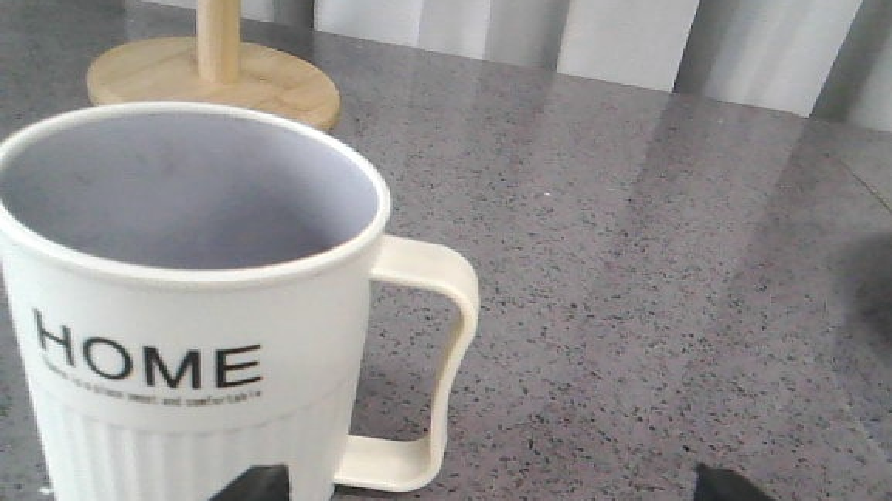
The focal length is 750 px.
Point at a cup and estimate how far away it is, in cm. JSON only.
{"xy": [194, 248], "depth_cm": 21.9}
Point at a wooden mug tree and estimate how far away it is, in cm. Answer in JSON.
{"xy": [214, 68], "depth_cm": 41.6}
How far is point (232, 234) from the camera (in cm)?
22.0
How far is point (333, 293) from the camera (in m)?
0.164
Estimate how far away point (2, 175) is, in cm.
15.9
